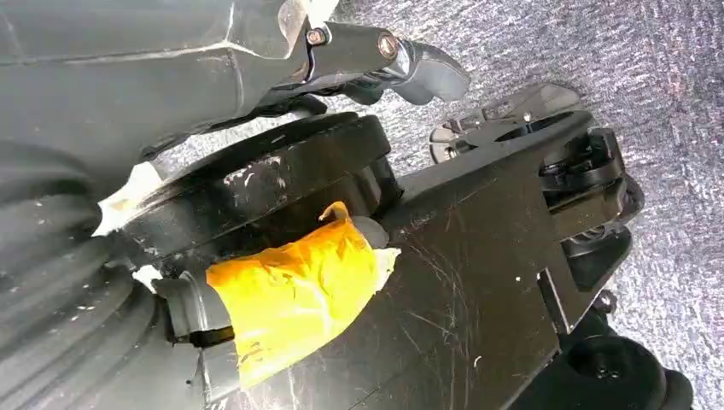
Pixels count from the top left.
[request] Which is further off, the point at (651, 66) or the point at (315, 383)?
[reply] point at (651, 66)
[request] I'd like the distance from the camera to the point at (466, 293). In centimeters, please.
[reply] 11.7
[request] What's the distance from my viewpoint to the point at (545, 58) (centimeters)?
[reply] 39.4
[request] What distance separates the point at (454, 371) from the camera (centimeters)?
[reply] 11.3
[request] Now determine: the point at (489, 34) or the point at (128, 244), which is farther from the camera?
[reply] point at (489, 34)
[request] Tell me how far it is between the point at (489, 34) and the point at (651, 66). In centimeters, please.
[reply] 16.3
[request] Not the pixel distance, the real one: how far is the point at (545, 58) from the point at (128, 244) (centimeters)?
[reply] 42.7
